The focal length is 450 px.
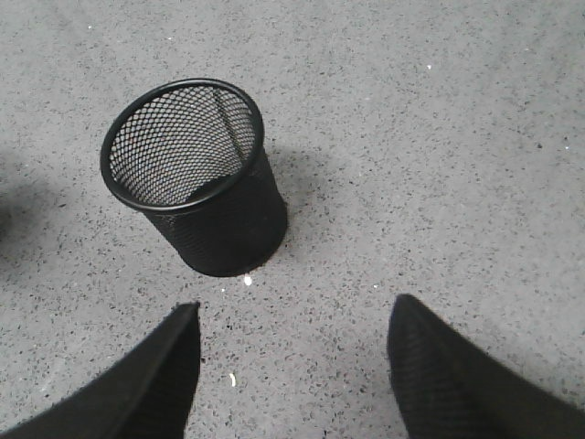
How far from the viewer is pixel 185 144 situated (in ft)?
0.965

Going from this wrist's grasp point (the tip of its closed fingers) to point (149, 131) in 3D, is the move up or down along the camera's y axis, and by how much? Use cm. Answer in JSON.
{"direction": "up", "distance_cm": 7.9}

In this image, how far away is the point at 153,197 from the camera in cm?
28.6

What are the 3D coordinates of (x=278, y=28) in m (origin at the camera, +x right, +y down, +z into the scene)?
(-0.016, -0.168, 0.419)

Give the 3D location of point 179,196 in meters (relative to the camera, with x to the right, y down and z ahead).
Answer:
(-0.082, -0.010, 0.316)

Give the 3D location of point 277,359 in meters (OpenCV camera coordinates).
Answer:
(-0.011, 0.089, 0.268)

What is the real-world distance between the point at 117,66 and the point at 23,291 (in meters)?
0.220

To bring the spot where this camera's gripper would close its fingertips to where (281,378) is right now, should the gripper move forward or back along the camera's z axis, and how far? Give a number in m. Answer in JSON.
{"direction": "forward", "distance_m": 0.145}

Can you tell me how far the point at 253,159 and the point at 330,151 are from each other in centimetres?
12.7

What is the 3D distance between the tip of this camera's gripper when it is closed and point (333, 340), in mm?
160

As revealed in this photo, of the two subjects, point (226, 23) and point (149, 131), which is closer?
point (149, 131)

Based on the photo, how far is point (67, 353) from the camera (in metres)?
0.288

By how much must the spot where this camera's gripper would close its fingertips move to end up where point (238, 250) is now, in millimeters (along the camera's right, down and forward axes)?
(-36, -7, 154)

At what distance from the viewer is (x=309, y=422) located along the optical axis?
0.815ft

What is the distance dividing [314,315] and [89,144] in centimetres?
24.1

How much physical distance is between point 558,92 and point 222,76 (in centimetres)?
26.9

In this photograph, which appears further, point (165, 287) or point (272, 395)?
point (165, 287)

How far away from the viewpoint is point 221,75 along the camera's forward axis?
0.397 m

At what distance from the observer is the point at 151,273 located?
308 mm

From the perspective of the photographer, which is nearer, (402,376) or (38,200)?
(402,376)

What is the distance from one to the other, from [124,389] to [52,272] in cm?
28.4

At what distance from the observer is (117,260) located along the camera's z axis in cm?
31.7

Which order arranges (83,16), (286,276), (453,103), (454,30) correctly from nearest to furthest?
1. (286,276)
2. (453,103)
3. (454,30)
4. (83,16)

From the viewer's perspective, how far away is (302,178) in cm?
33.1

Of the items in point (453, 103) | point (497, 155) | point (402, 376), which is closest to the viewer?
point (402, 376)

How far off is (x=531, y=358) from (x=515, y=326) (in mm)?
18

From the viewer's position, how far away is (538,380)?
0.795 ft
